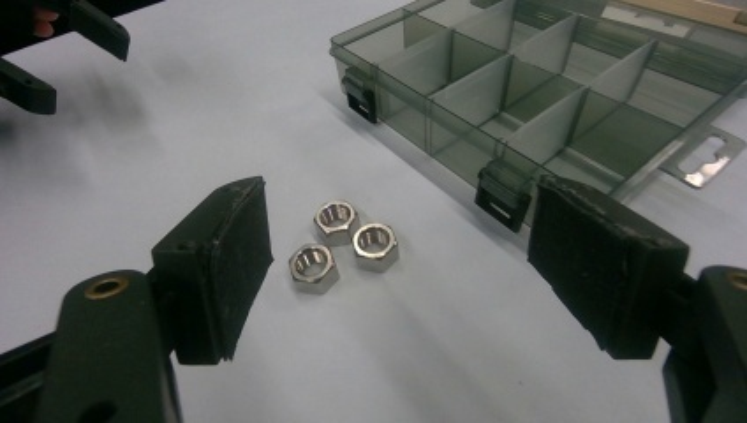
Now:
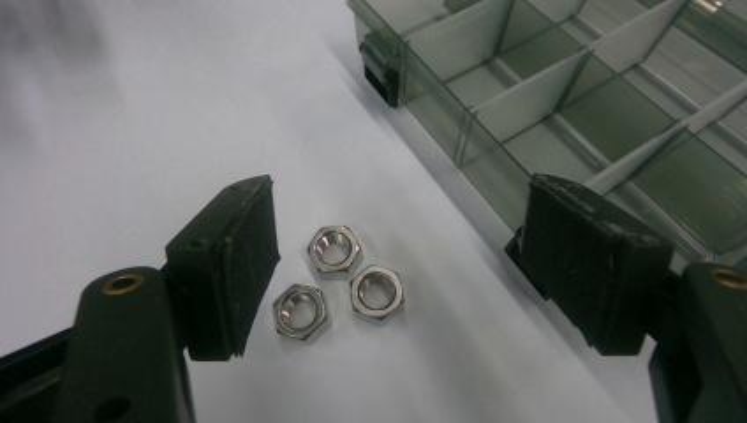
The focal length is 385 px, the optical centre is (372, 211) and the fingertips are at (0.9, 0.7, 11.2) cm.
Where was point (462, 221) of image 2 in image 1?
[439, 192]
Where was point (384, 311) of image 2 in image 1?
[383, 252]
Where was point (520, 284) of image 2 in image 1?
[492, 227]
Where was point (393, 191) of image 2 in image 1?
[379, 178]
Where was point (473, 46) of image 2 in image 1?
[429, 74]
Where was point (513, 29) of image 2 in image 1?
[458, 60]
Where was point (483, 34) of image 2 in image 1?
[435, 64]
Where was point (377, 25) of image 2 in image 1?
[354, 61]
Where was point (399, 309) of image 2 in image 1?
[395, 253]
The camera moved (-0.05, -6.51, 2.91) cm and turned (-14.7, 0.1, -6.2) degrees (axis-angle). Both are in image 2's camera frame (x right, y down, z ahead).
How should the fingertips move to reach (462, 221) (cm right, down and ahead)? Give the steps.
In image 1: (439, 192)
Lens distortion: small
With the camera's turn undone = (439, 192) rotated by (14.7, -0.1, 6.2) degrees = (449, 98)
Disparity in y = 98 - 221 = -123 px
Pixels from centre = 98 - 211 = -113 px
Depth = (focal length × move down - pixels from centre × move ahead) / disparity = (385 × (-6.51) - (-113) × 2.91) / (-123) = (-2506.35 - (-328.83)) / (-123) = -2177.52 / (-123) = 17.7 cm
Right of the camera = (x - centre x) × depth / focal length = (462 - 372) × 17.7 / 385 = 4.1 cm
Down from the camera = (y - centre y) × depth / focal length = (221 - 211) × 17.7 / 385 = 0.5 cm
Offset = (right, down, depth) - fingertips = (4.1, 0.5, 17.7) - (0.9, 0.7, 11.2) = (3.2, -0.2, 6.5) cm
Between the fingers? no
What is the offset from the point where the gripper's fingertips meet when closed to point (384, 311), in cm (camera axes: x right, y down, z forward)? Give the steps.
In image 1: (383, 252)
Lens distortion: small
With the camera's turn undone = (383, 252) rotated by (14.7, -0.1, 6.2) degrees = (383, 154)
Disparity in y = 154 - 311 = -157 px
Pixels from centre = 154 - 211 = -57 px
Depth = (focal length × move down - pixels from centre × move ahead) / disparity = (385 × (-6.51) - (-57) × 2.91) / (-157) = (-2506.35 - (-165.87)) / (-157) = -2340.48 / (-157) = 14.9 cm
Right of the camera = (x - centre x) × depth / focal length = (384 - 372) × 14.9 / 385 = 0.5 cm
Down from the camera = (y - centre y) × depth / focal length = (311 - 211) × 14.9 / 385 = 3.9 cm
Offset = (right, down, depth) - fingertips = (0.5, 3.9, 14.9) - (0.9, 0.7, 11.2) = (-0.4, 3.2, 3.7) cm
Between the fingers? no
